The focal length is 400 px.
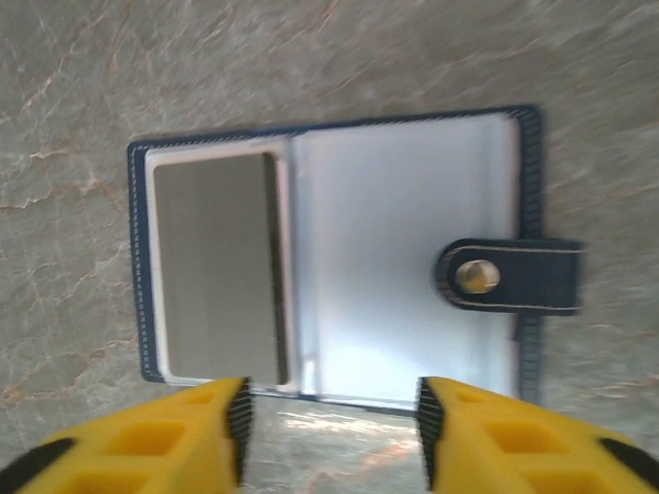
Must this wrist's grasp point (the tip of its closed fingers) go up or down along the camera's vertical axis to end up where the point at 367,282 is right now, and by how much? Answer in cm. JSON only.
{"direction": "up", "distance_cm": 2.2}

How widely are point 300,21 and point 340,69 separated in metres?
0.025

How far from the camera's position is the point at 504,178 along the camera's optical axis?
0.121 metres

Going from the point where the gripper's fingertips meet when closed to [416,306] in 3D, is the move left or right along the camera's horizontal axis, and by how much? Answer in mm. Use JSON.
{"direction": "right", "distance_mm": 27}

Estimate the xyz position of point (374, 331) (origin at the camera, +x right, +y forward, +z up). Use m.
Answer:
(0.014, 0.137, -0.030)

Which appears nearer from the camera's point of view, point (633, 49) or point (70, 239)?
point (633, 49)

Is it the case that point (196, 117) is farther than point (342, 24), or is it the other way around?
point (196, 117)

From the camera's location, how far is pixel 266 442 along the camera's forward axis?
16.5 cm

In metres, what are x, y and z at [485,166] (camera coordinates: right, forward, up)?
(0.046, 0.122, 0.023)

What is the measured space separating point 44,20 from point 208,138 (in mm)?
107

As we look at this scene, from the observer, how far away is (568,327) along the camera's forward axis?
0.127 m

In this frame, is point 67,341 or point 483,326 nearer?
point 483,326

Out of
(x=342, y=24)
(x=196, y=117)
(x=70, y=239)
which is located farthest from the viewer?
(x=70, y=239)

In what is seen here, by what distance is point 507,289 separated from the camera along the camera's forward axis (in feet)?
0.371

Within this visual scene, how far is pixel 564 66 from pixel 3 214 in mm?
255

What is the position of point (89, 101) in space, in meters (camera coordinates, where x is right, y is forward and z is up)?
(-0.111, 0.181, 0.065)

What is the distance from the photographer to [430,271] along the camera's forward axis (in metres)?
0.129

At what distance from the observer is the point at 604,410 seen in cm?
12.6

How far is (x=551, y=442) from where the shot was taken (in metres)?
0.063

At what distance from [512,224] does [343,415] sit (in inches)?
3.65

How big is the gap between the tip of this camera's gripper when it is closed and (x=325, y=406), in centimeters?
6.7

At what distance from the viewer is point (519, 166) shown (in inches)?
4.82

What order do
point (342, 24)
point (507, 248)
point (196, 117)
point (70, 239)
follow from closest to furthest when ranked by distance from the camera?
point (507, 248), point (342, 24), point (196, 117), point (70, 239)

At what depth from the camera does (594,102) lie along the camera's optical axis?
12.1 centimetres

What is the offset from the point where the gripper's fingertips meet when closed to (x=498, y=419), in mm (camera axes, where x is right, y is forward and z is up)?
(28, -24, 5)

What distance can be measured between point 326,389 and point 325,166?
0.259 ft

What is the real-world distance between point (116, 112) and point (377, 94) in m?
0.117
